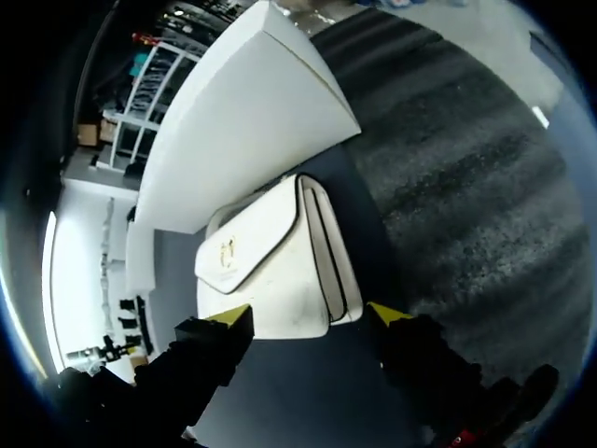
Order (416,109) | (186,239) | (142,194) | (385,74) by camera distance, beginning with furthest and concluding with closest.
1. (186,239)
2. (142,194)
3. (385,74)
4. (416,109)

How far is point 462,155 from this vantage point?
0.402 feet

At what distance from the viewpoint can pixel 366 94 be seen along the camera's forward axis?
183mm

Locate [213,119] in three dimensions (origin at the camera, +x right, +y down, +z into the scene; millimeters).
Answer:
(-86, -102, 144)

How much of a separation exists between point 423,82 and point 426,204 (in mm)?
143

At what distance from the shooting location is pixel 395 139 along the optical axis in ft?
0.529

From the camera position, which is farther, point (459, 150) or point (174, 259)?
point (174, 259)

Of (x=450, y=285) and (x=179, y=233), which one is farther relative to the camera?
(x=179, y=233)

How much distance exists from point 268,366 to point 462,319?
240 mm

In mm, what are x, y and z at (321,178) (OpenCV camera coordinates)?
(14, -58, 208)

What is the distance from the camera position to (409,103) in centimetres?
15.3

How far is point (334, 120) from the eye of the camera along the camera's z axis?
0.170m

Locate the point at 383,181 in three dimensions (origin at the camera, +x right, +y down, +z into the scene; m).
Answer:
(0.068, -0.046, 0.166)

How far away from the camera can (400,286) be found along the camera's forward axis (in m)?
0.148

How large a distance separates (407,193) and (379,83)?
0.143 m

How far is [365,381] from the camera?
150mm

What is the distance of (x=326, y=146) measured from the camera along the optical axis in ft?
0.674

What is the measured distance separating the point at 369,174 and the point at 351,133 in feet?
0.169

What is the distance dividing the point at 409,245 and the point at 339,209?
0.076 m

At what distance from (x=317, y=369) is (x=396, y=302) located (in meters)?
0.117

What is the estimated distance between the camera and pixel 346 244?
18.3 cm

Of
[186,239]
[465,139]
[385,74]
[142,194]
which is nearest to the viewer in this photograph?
[465,139]

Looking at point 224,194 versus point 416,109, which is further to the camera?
point 224,194
